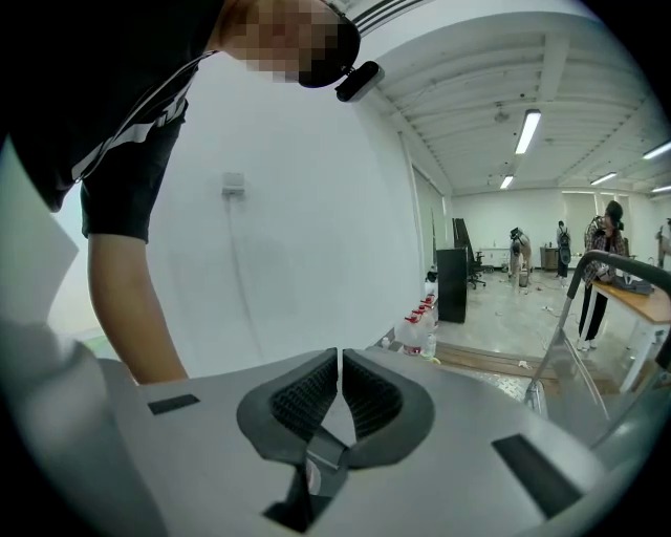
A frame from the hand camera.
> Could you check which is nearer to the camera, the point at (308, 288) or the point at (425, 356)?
The point at (308, 288).
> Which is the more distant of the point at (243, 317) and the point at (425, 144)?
The point at (425, 144).
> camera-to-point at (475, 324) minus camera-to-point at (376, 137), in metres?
0.50 metres.
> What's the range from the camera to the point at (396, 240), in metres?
1.39 metres.
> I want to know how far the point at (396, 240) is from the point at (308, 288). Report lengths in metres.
1.00 metres.
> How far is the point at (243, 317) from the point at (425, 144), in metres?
3.33 metres.
